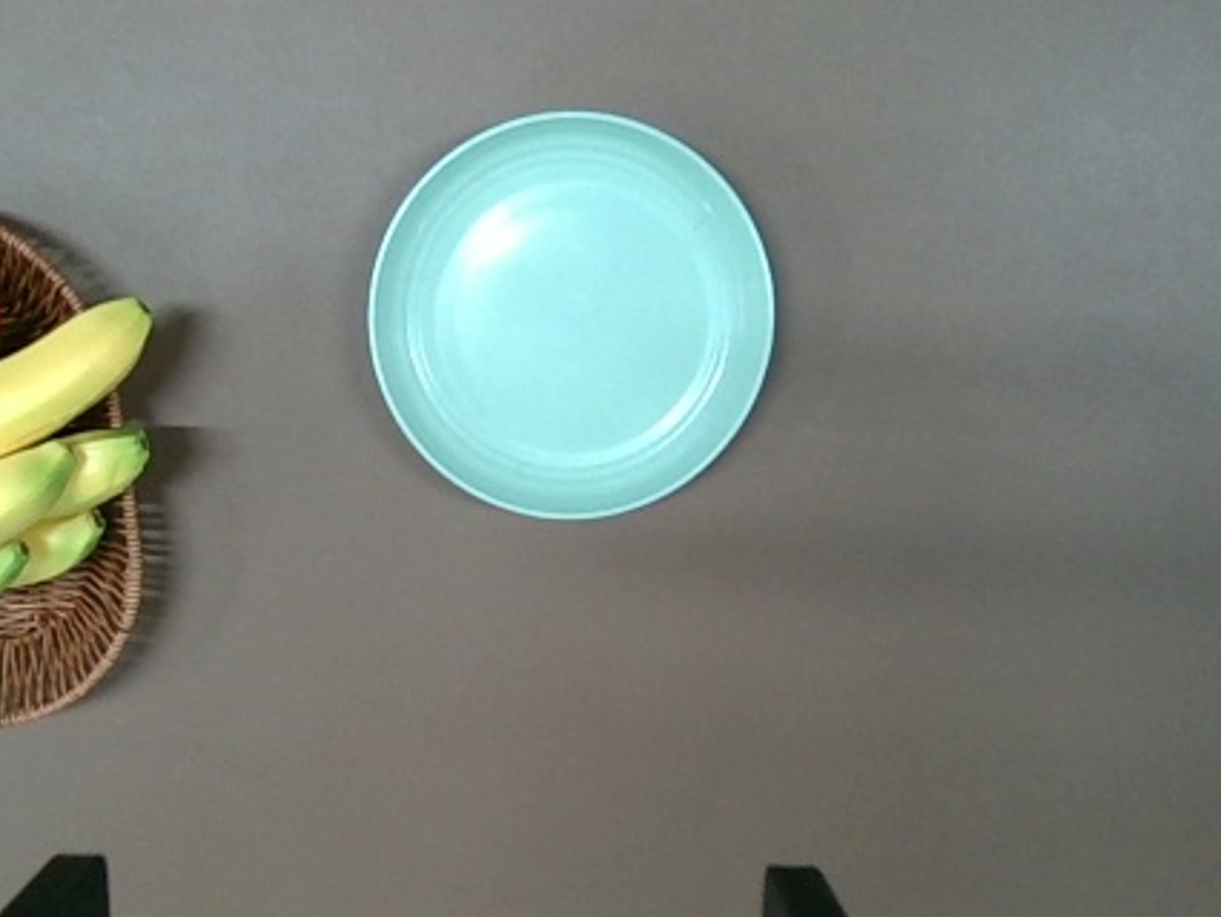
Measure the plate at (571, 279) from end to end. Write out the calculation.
True size ≈ 19.8 cm
Endpoints: (571, 113), (571, 517)
Size in the image = 517 - 113 = 404 px
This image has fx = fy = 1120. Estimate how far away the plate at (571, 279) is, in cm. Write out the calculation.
Depth = focal length · true size / size in the image = 1120 · 19.8 / 404 = 54.9 cm
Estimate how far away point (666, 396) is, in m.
0.571
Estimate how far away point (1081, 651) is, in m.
0.596
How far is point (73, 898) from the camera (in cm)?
13.7
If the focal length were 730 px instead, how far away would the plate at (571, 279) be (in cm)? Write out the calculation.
Depth = focal length · true size / size in the image = 730 · 19.8 / 404 = 35.8 cm
